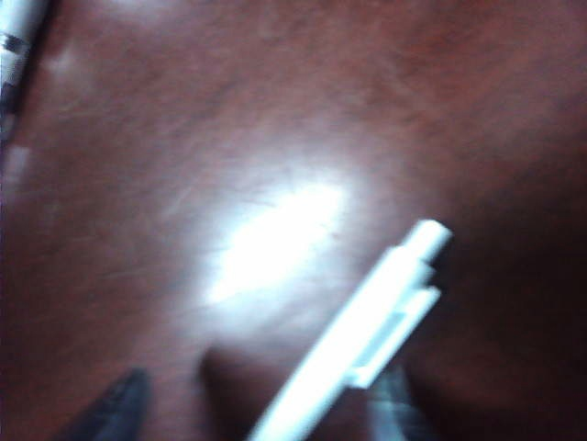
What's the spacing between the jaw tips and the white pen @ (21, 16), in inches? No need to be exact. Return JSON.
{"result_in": 5}
